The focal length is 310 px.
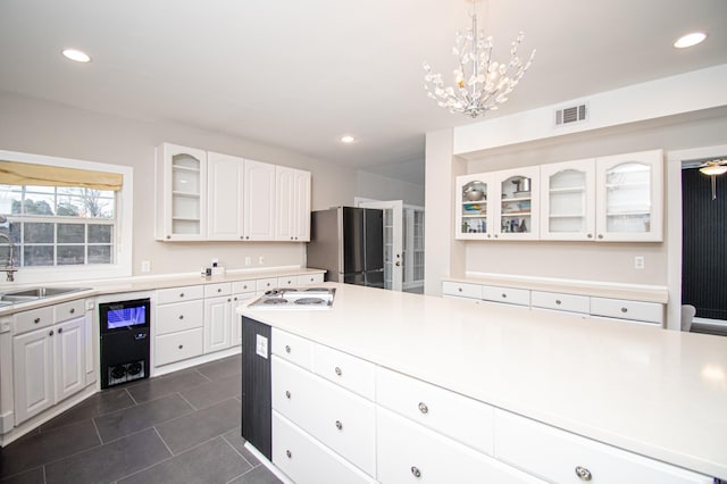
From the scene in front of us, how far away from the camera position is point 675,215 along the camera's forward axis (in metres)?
2.67

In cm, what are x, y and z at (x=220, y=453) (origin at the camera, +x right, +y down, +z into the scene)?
(-88, 131, 193)

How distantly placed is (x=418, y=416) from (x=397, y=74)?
2347mm

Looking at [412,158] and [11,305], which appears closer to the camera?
[11,305]

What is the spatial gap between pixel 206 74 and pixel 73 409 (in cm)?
278

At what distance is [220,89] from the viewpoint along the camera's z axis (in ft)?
8.86

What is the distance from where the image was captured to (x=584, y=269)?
3.16m

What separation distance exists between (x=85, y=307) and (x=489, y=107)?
11.1 feet

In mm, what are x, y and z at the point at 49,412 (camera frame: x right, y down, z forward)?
(-2286, 1244, 2283)

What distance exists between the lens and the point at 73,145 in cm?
296

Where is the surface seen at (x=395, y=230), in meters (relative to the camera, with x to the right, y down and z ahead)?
(0.53, -0.19, 5.11)

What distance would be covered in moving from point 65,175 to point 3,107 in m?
0.64

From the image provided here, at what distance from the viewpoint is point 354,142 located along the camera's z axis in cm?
417

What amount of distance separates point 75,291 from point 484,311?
10.6 ft

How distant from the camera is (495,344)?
1238 millimetres

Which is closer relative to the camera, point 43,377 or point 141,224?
point 43,377

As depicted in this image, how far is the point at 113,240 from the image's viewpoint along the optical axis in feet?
10.6

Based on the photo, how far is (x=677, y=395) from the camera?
0.83 m

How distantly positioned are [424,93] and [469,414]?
102 inches

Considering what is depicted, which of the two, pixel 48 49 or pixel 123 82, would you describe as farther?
pixel 123 82

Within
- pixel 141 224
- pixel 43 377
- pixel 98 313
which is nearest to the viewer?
pixel 43 377

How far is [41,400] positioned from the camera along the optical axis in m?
2.19

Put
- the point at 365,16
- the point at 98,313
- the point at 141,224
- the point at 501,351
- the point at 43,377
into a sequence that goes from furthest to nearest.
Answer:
the point at 141,224, the point at 98,313, the point at 43,377, the point at 365,16, the point at 501,351
